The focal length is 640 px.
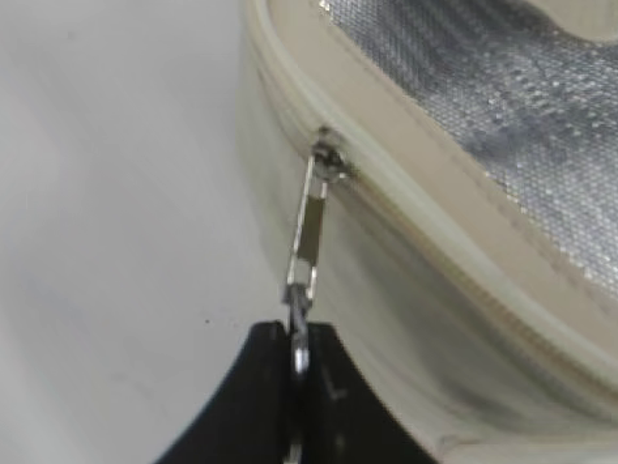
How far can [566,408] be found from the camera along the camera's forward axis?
121mm

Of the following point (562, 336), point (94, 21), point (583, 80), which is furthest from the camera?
point (94, 21)

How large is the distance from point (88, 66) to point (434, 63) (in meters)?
0.227

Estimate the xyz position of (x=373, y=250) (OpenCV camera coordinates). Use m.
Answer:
(0.013, 0.004, 0.135)

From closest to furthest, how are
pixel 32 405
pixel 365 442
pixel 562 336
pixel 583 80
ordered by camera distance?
pixel 365 442 → pixel 562 336 → pixel 583 80 → pixel 32 405

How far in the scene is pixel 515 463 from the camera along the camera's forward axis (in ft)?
0.743

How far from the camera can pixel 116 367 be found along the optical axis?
0.801 feet

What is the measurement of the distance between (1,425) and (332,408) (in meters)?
0.193

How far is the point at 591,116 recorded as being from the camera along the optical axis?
0.423 ft

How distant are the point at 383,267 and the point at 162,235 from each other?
15.2 centimetres

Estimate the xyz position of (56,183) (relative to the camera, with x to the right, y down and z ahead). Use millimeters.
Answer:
(-112, -21, 280)

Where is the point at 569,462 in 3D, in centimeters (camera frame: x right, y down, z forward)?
(8.7, 7.7, 22.8)

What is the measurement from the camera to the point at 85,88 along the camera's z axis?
30.3 cm

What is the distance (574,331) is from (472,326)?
20 millimetres

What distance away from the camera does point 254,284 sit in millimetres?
258

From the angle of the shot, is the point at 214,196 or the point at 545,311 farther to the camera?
the point at 214,196

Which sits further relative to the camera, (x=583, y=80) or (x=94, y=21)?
(x=94, y=21)

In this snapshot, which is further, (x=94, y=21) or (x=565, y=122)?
(x=94, y=21)

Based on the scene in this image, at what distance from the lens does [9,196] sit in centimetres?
27.7

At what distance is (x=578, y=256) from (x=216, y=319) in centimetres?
16.2

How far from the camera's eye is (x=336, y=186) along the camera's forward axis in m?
0.127

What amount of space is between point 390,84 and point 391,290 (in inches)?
1.76

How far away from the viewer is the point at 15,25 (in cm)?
32.2
